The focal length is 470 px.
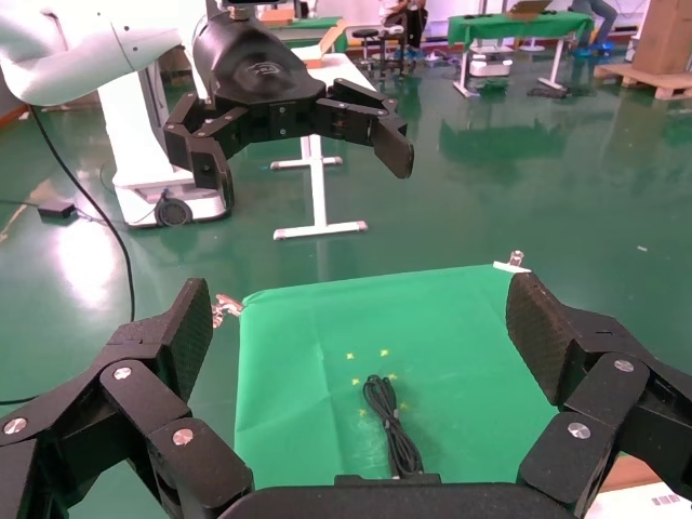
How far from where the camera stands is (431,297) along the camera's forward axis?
949 millimetres

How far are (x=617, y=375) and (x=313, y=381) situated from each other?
27.24 inches

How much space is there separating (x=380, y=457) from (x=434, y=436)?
8.6 cm

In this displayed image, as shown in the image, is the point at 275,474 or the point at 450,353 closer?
the point at 275,474

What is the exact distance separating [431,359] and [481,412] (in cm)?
12.5

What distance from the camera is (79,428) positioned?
0.089 meters

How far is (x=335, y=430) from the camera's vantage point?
2.229 feet

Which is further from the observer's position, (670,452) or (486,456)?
(486,456)

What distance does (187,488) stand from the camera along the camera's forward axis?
7.1cm

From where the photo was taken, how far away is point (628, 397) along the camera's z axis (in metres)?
0.091

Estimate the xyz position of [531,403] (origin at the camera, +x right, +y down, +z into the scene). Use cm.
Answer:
(28.0, 21.9, 72.2)

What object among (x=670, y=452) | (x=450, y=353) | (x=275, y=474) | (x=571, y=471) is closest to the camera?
(x=571, y=471)

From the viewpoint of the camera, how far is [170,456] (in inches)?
2.99

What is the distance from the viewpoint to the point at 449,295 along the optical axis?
0.954 meters

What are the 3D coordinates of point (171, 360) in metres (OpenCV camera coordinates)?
(-0.042, 0.024, 0.111)

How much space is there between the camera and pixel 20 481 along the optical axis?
0.072 metres

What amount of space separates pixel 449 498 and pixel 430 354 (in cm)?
76.9

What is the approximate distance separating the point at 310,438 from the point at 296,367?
143 millimetres

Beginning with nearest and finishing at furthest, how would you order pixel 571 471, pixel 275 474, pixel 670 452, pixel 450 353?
pixel 571 471 < pixel 670 452 < pixel 275 474 < pixel 450 353

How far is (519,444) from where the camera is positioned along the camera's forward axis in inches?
25.98

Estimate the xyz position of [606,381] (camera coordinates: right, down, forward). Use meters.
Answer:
(0.052, 0.025, 0.096)

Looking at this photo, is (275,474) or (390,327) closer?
(275,474)

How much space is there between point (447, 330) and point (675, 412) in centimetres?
78.3
